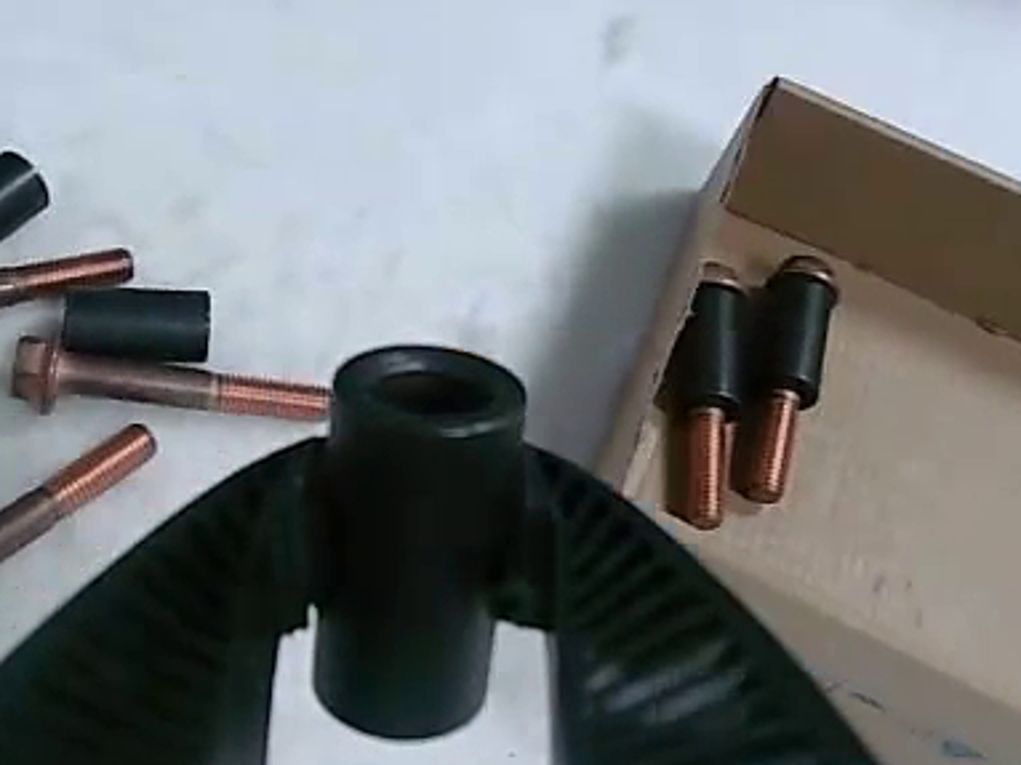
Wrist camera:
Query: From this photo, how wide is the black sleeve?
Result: 0.8 inches
